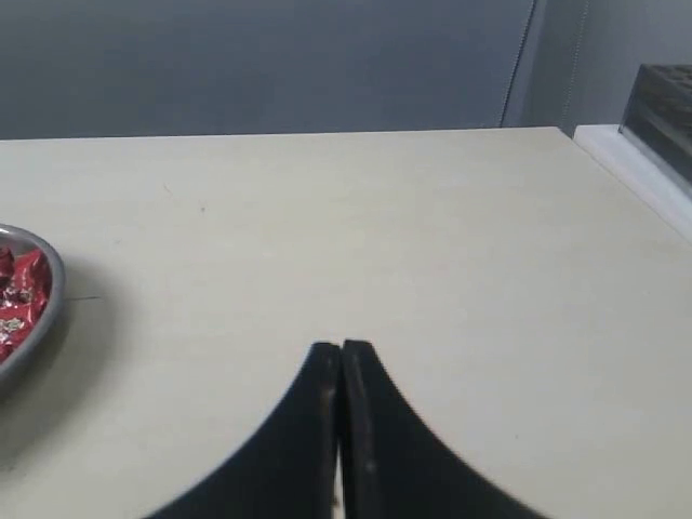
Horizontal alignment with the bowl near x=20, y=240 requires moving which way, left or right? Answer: left
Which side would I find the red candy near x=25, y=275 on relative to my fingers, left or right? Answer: left
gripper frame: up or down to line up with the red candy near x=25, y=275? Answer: down
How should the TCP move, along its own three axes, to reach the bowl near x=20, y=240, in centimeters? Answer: left by 24.2, down by 7.3, forward by 28.3
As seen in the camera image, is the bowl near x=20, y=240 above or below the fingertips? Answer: Above
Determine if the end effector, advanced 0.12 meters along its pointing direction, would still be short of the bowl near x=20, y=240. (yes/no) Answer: Yes
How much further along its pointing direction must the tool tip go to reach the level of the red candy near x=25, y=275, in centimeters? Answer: 25.3
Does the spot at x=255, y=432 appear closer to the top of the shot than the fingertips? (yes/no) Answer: No
